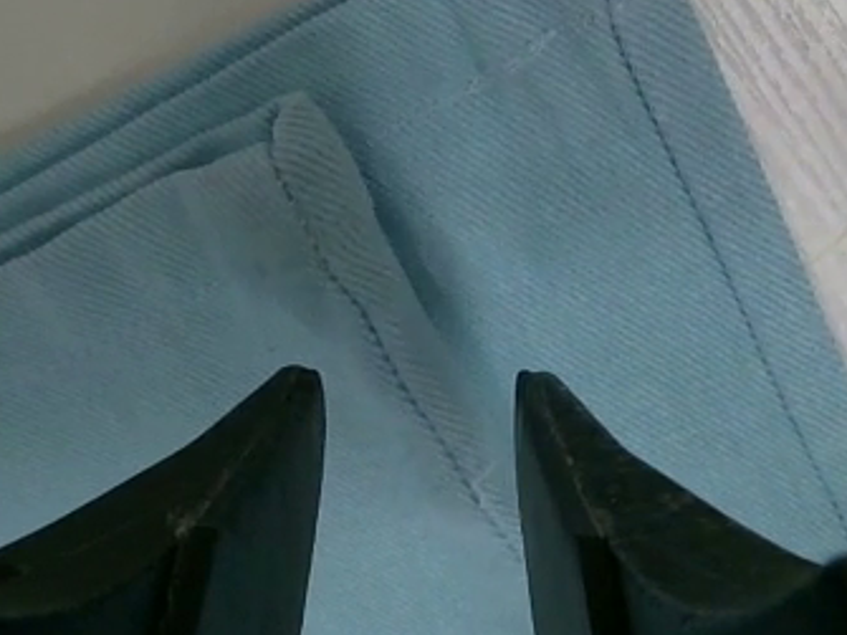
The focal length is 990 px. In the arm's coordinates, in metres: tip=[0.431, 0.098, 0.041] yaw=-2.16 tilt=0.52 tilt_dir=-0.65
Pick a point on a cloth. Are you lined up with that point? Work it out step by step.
Cloth: at (474, 170)
Where the gripper would land: (416, 332)
Gap right in the picture ≈ 0.010 m
Gap up in the picture ≈ 0.028 m
Picture right, in the arm's axes = (cos(yaw), sin(yaw)) = (cos(-2.16), sin(-2.16)) = (-0.556, -0.831)
Picture up, in the arm's axes = (-sin(yaw), cos(yaw)) = (0.831, -0.556)
Move = gap right · picture right + gap up · picture up = 0.010 · (-0.556, -0.831) + 0.028 · (0.831, -0.556) = (0.018, -0.024) m
Target = tip + move = (0.431, 0.098) + (0.018, -0.024) = (0.449, 0.074) m
Distance to move = √(0.018² + (-0.024)²) = 0.030 m
Lined up (within 0.02 m)? 0.030 ≥ 0.02, so no
